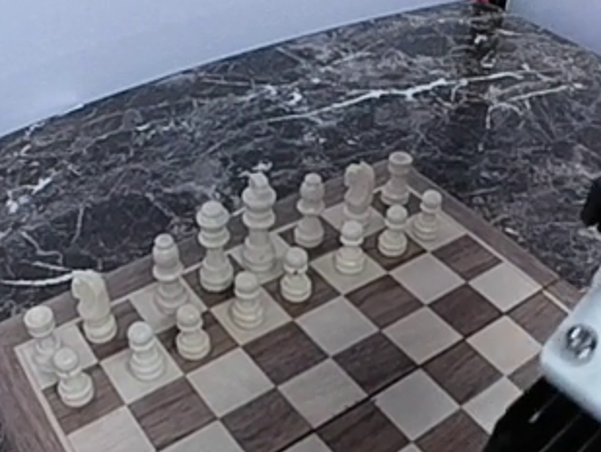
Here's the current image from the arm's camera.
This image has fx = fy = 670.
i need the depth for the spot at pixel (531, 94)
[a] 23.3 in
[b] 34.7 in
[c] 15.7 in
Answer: a
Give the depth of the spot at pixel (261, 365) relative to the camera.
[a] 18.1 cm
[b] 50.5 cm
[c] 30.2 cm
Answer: c
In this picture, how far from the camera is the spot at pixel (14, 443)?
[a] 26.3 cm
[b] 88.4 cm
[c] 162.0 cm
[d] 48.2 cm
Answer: a
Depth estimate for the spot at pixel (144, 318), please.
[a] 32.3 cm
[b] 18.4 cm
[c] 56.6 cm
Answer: a
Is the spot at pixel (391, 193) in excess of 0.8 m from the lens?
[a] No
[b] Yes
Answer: a
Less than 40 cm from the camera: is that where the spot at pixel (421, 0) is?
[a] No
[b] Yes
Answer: a
